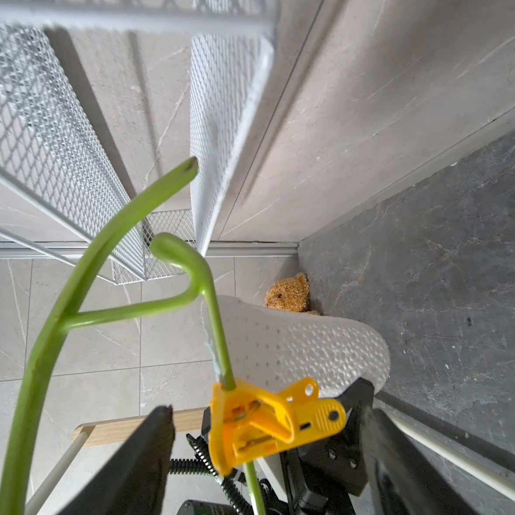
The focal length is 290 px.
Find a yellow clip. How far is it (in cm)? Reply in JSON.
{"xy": [261, 423], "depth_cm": 13.9}
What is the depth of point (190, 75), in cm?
24.0
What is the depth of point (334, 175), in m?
0.436
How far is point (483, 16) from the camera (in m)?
0.203
